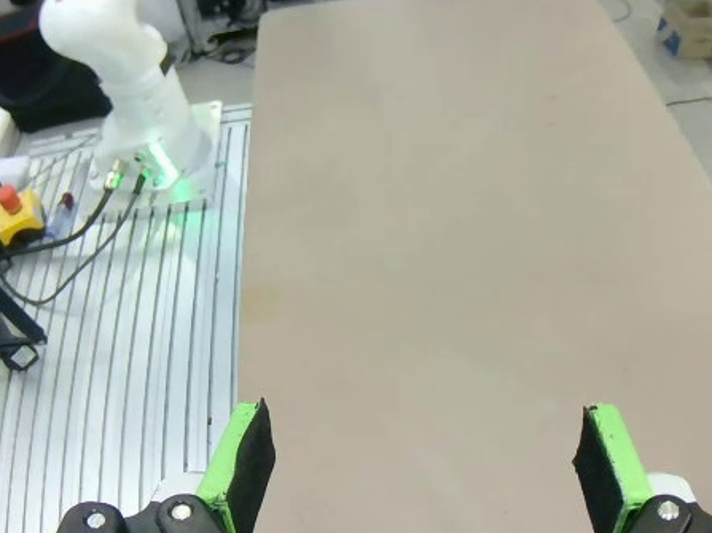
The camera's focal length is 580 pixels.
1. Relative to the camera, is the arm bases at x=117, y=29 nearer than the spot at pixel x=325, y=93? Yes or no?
Yes.
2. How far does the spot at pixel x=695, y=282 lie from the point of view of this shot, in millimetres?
About 578mm.
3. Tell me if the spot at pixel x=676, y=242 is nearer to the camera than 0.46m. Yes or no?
No.
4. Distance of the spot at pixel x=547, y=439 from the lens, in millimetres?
About 507mm.
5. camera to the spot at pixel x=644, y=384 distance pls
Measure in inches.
About 20.6in.
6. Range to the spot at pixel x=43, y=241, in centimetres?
About 88.4cm.
